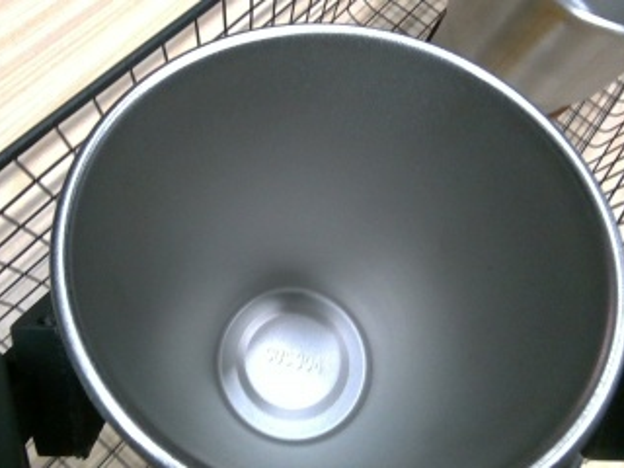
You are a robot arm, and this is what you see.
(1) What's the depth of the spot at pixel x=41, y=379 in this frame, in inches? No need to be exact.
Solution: 3 inches.
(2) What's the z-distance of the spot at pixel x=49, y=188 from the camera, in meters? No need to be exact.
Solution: 0.17 meters.
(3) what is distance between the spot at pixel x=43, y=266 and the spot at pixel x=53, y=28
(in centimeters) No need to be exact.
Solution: 12 centimeters.
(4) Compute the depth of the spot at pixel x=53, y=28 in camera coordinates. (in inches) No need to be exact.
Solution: 8 inches.
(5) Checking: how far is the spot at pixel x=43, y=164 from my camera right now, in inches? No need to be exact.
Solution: 7 inches.
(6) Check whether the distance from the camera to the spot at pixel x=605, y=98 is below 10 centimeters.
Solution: No.
